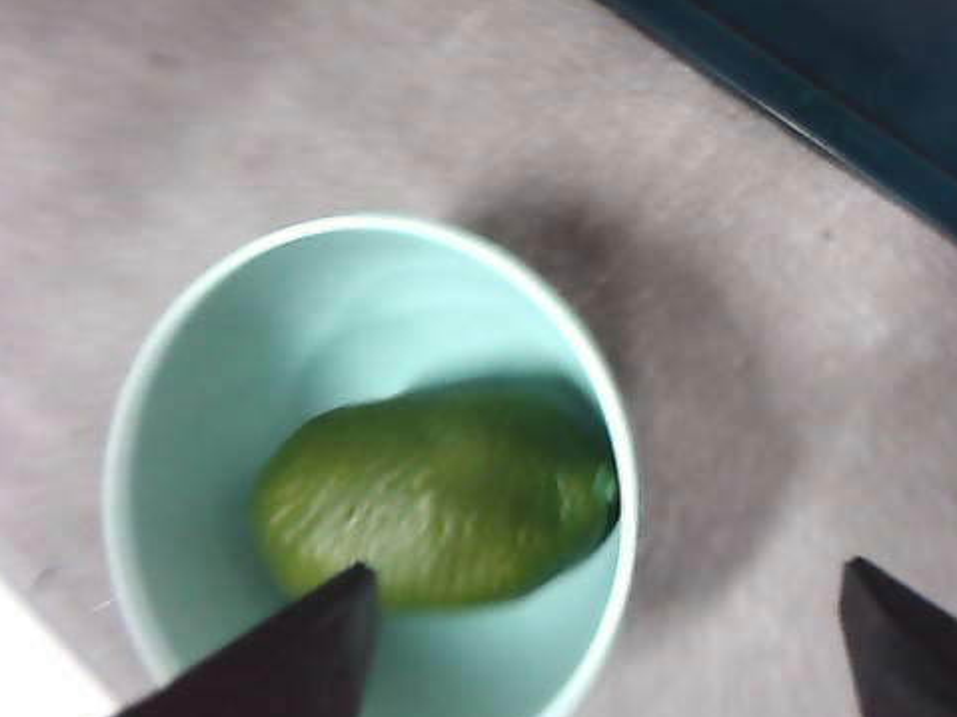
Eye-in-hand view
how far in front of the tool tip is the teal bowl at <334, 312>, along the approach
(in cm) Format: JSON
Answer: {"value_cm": 10.6}
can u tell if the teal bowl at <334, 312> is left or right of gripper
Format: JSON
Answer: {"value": "left"}
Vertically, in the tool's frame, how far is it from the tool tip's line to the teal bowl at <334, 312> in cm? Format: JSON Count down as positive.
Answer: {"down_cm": -0.7}
